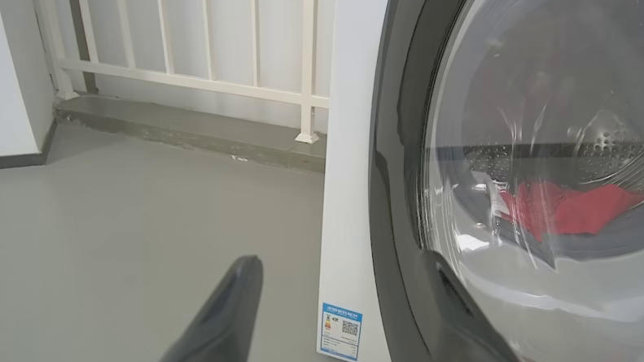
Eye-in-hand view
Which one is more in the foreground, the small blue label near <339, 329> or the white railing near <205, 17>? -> small blue label
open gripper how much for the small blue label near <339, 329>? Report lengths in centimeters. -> 6
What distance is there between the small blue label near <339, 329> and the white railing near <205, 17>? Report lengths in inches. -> 38
